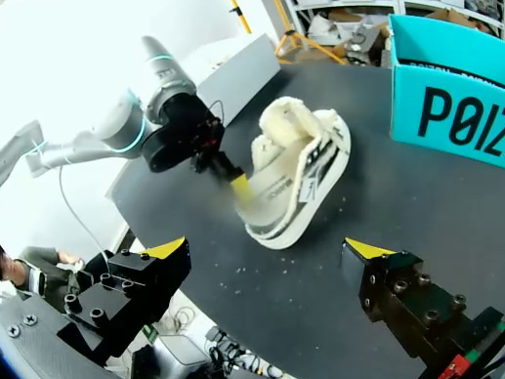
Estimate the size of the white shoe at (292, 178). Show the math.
True size ≈ 19.5 cm
Endpoints: (272, 248), (311, 112)
Size in pixels = √((311 - 272)² + (248 - 112)²) = 141 px
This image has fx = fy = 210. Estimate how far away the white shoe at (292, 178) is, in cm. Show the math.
Depth = focal length × true size / size in pixels = 210 × 19.5 / 141 = 29.0 cm
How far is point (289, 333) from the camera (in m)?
0.214
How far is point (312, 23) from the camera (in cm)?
206.5
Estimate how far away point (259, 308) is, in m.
0.251
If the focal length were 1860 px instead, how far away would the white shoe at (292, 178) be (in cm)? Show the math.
Depth = focal length × true size / size in pixels = 1860 × 19.5 / 141 = 257.2 cm
